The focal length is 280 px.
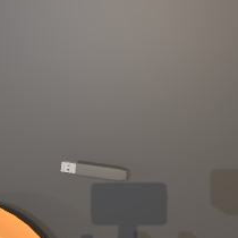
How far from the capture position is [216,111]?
222 mm

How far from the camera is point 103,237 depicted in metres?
0.241

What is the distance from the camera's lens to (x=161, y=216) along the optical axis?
9.23 inches

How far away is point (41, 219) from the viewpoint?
0.799 ft

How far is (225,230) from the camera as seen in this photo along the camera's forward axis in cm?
23.1
